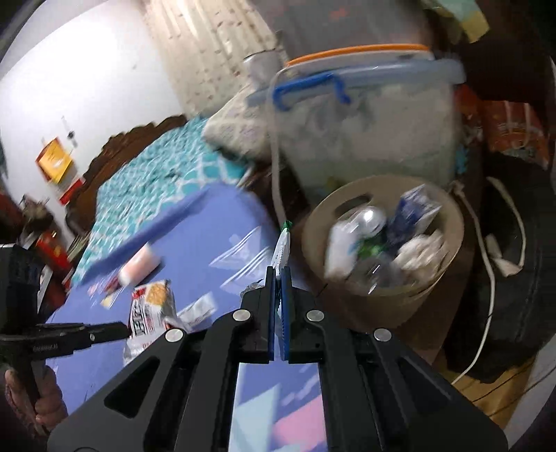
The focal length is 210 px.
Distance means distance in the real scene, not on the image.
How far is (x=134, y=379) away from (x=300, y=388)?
0.432ft

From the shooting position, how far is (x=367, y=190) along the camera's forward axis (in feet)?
1.111

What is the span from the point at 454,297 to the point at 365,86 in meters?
0.408

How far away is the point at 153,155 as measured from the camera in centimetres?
175.3

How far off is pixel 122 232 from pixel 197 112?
1824mm

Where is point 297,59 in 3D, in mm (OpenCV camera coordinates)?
(32, -262, 270)

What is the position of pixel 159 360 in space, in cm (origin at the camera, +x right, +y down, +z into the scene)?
(-3.8, 4.5, 5.1)

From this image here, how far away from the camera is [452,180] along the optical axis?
31.3 cm

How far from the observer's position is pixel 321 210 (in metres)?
0.326

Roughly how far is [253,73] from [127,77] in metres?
2.378

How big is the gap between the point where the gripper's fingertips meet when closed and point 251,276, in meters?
0.126

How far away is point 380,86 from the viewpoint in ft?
0.757

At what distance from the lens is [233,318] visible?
2.91 inches

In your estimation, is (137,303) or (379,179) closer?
(137,303)

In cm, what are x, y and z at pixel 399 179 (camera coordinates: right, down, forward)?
(19.5, -7.1, 30.0)

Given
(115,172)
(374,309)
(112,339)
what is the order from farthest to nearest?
(115,172) → (374,309) → (112,339)

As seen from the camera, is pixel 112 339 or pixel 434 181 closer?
pixel 112 339

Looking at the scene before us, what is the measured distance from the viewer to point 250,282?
241 mm

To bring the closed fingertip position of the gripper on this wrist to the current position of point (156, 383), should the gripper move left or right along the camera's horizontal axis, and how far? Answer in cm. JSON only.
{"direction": "left", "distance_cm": 3.6}

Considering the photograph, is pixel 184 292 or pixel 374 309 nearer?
pixel 374 309

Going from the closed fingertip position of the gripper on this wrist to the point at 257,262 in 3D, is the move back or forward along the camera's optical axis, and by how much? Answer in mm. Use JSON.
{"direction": "forward", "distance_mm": 132}

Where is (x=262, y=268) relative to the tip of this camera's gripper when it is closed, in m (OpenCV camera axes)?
(-0.018, 0.016, 0.119)

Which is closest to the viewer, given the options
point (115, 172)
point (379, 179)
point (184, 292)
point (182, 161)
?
point (184, 292)

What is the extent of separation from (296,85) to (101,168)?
231.0 cm

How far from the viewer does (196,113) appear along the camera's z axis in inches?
82.08

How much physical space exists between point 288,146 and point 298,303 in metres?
0.446

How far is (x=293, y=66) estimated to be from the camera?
283 mm
